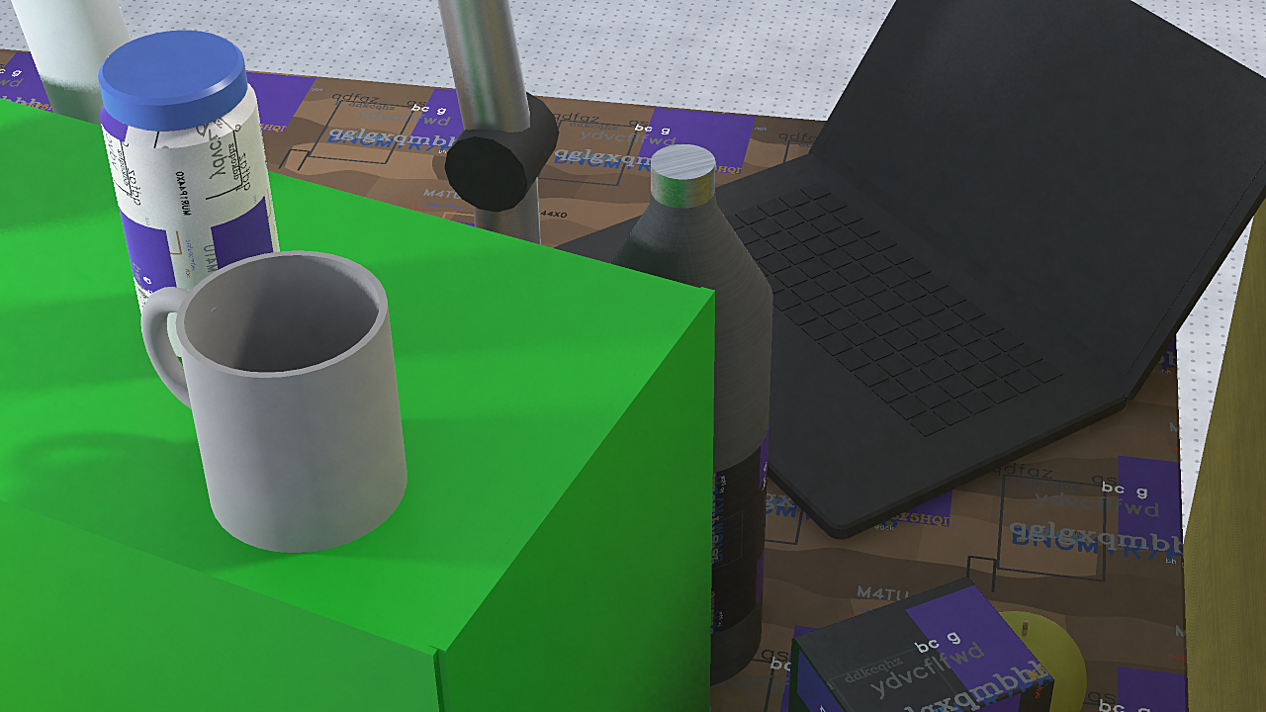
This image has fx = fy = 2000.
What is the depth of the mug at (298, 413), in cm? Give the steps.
Actual size: about 11.5 cm
Endpoints: (243, 259), (345, 543)
Size in pixels = sqrt((345 - 243)^2 + (543 - 259)^2) = 302 px
Distance = focal length * actual size / size in pixels = 2000 * 11.5 / 302 = 76.2 cm
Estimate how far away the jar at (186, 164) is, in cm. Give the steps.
Actual size: about 6.0 cm
Endpoints: (113, 180), (263, 148)
Size in pixels = sqrt((263 - 113)^2 + (180 - 148)^2) = 153 px
Distance = focal length * actual size / size in pixels = 2000 * 6.0 / 153 = 78.4 cm
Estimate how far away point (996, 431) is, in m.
1.231
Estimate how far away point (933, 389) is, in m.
1.263
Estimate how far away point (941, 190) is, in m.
1.388
